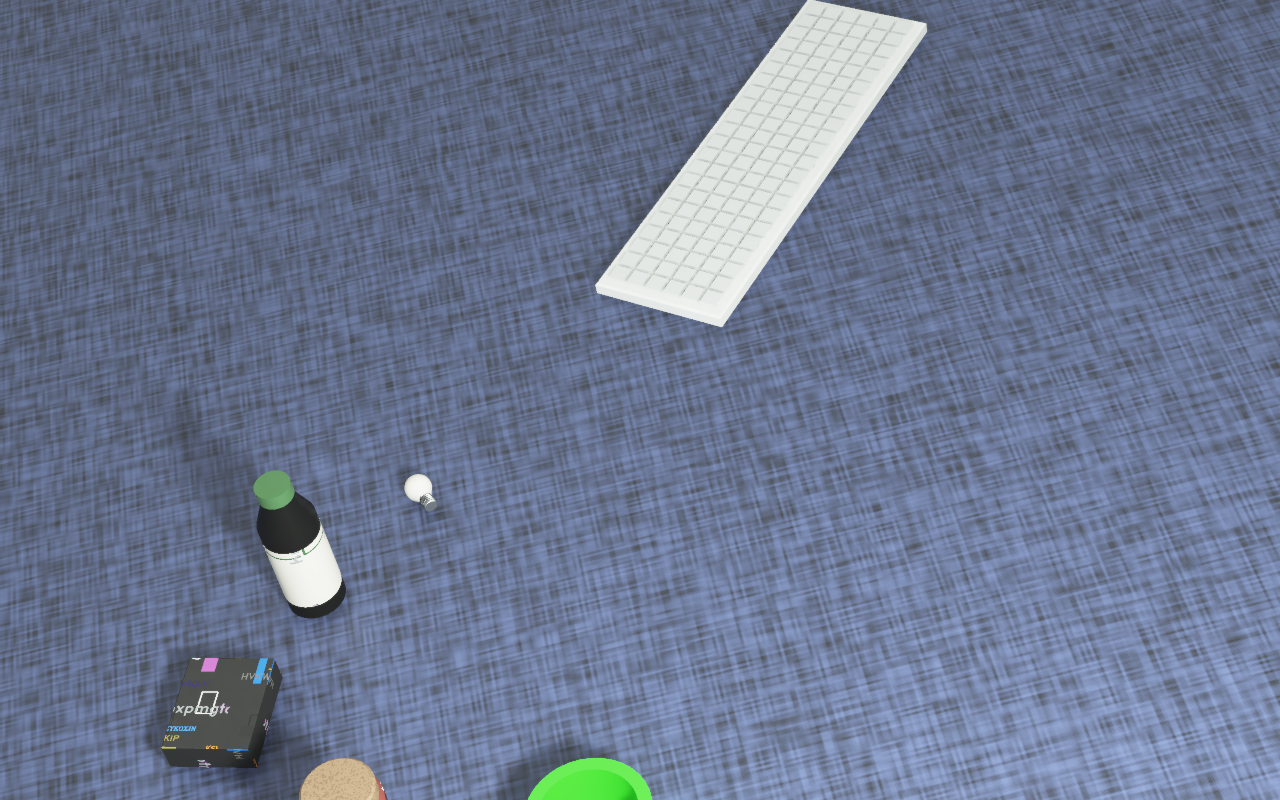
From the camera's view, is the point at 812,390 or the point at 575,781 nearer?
the point at 575,781

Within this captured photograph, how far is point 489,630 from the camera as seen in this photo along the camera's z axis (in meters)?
2.036

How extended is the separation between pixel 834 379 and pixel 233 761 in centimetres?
60.5

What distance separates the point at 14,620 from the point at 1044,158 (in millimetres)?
1010

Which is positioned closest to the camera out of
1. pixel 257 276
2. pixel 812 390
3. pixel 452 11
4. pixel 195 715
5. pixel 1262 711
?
pixel 1262 711

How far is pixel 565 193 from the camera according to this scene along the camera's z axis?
2.392 m

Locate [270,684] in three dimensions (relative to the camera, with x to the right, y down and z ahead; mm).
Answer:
(-296, 228, 2010)

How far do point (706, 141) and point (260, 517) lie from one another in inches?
24.73

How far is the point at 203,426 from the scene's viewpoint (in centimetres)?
225.5

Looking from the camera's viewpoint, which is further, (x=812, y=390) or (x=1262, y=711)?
(x=812, y=390)

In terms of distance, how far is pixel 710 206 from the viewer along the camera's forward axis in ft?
7.610

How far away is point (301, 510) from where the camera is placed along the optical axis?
2007 mm

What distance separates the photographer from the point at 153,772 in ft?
6.538

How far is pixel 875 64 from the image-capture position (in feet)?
7.942

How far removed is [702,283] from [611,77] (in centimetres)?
34.3

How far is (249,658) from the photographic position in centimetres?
202.3

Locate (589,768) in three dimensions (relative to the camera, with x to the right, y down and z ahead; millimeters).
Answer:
(-38, 274, 1865)
